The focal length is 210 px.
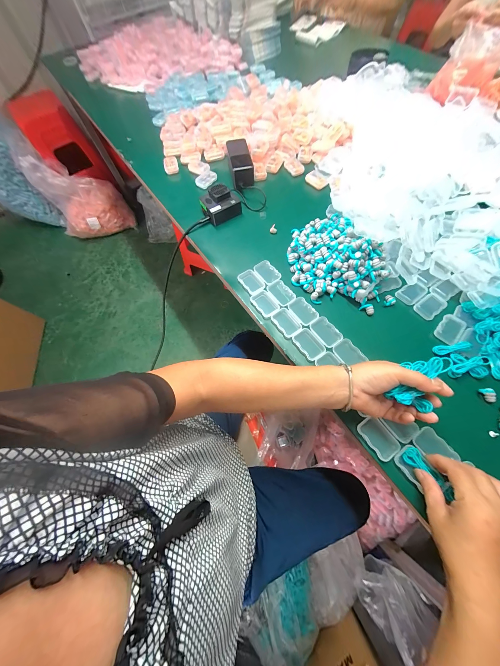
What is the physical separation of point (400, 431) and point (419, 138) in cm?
68.4

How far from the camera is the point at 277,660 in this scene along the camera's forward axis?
1.977 feet

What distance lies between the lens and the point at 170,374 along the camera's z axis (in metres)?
0.271

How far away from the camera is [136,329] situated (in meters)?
1.251

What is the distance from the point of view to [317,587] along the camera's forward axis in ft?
2.500

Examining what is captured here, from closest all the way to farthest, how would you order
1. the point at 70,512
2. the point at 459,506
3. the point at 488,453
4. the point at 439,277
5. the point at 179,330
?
the point at 70,512
the point at 459,506
the point at 488,453
the point at 439,277
the point at 179,330

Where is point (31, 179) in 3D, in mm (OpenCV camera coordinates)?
(-1436, -1011, 1403)

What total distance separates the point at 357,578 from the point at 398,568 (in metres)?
0.136

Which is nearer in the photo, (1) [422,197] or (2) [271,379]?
(2) [271,379]

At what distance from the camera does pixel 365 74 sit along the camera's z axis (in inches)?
25.63

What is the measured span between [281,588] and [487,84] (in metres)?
1.624

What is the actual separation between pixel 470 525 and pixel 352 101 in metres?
0.893

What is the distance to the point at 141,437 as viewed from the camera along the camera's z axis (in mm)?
219

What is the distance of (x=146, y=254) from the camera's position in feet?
4.894

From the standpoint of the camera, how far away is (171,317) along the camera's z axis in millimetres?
1224

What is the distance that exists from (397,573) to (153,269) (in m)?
1.801

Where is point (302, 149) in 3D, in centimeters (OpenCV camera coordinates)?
(14.2, -49.5, 57.6)

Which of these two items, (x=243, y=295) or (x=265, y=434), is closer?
(x=243, y=295)

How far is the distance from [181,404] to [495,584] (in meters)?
0.345

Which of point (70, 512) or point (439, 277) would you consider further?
point (439, 277)

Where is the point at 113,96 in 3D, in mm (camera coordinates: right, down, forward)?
(-535, -926, 835)

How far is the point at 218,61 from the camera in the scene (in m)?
0.765

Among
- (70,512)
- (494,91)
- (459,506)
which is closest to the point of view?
(70,512)
